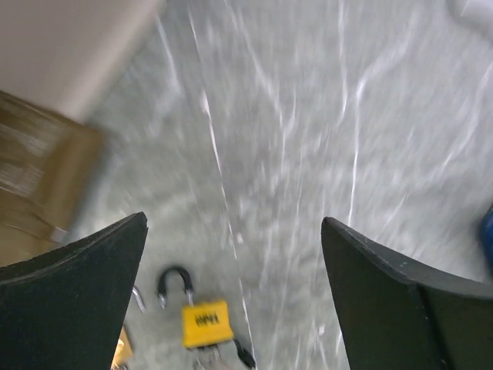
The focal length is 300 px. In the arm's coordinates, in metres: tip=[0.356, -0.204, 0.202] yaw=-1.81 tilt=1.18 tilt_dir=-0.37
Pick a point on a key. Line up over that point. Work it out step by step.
Key: pixel (243, 354)
Going straight down, the gripper lands at: (184, 248)
Gap right in the picture ≈ 0.067 m
Gap up in the picture ≈ -0.104 m
Picture right, in the arm's axes = (cos(yaw), sin(yaw)) = (cos(-1.81), sin(-1.81)) = (-0.237, -0.972)
Picture up, in the arm's axes = (-sin(yaw), cos(yaw)) = (0.972, -0.237)
Move = gap right × picture right + gap up × picture up = 0.067 × (-0.237, -0.972) + (-0.104) × (0.972, -0.237) = (-0.117, -0.040) m
Goal = tip + move = (0.356, -0.204) + (-0.117, -0.040) = (0.239, -0.244) m
Length of the move = √((-0.117)² + (-0.040)²) = 0.124 m
Already lined up (within 0.02 m)? 0.124 ≥ 0.02, so no
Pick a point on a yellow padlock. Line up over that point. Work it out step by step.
Yellow padlock: pixel (205, 323)
Going straight down, the gripper lands at: (184, 248)
Gap right in the picture ≈ 0.021 m
Gap up in the picture ≈ -0.070 m
Picture right, in the arm's axes = (cos(yaw), sin(yaw)) = (cos(-1.81), sin(-1.81)) = (-0.237, -0.972)
Picture up, in the arm's axes = (-sin(yaw), cos(yaw)) = (0.972, -0.237)
Move = gap right × picture right + gap up × picture up = 0.021 × (-0.237, -0.972) + (-0.070) × (0.972, -0.237) = (-0.073, -0.004) m
Goal = tip + move = (0.356, -0.204) + (-0.073, -0.004) = (0.283, -0.208) m
Length of the move = √((-0.073)² + (-0.004)²) = 0.073 m
Already lined up (within 0.02 m)? 0.073 ≥ 0.02, so no
